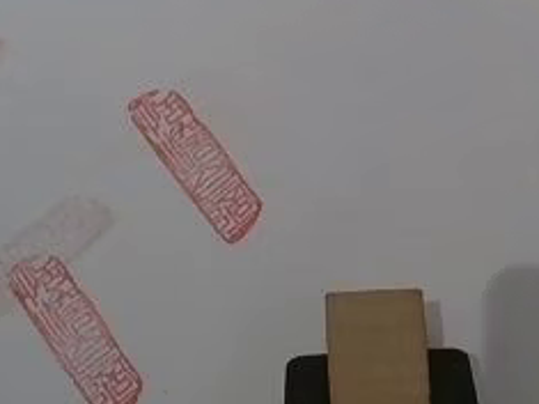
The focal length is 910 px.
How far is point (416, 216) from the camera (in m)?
0.195
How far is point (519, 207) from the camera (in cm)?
19.5
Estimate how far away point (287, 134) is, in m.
0.202
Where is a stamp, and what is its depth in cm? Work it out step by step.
Location: (161, 115)
Opposite edges: (146, 92), (249, 230)
Span in the image = sqrt((249 - 146)**2 + (230 - 92)**2) = 172 px
Physical span ~ 4.0 cm
Depth = focal length * physical span / span in the image = 910 * 4.0 / 172 = 21.2 cm
